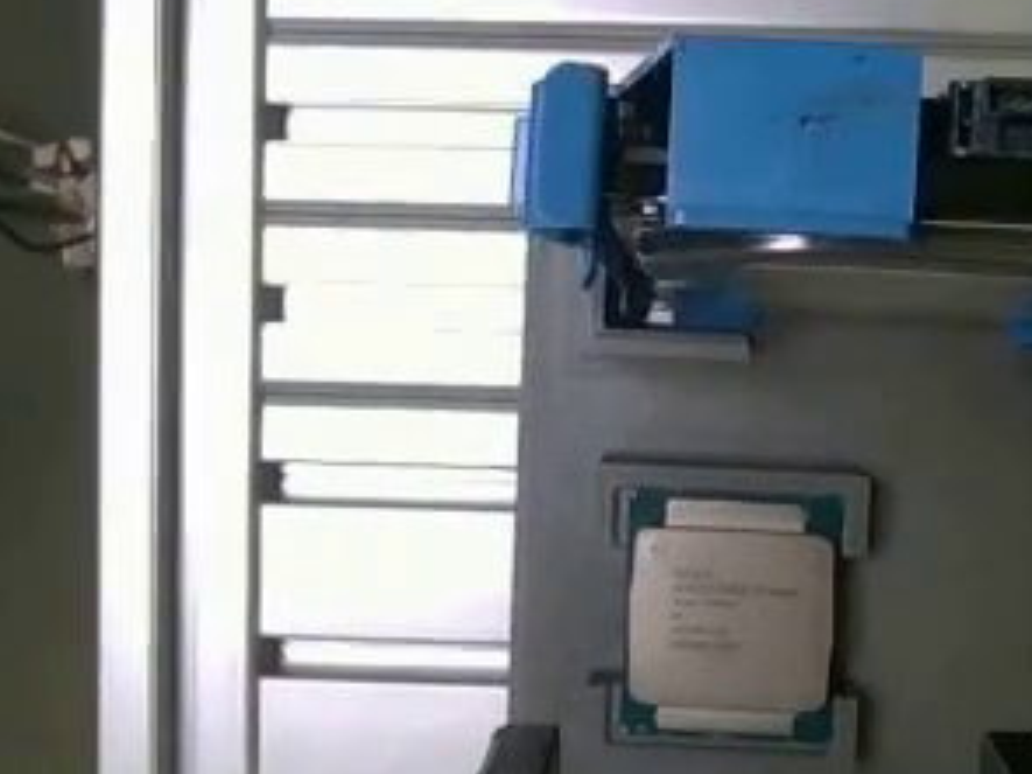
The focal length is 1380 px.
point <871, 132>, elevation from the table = 6 in.
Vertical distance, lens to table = 12 in.
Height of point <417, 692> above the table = 0 in.
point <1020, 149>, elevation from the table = 6 in.
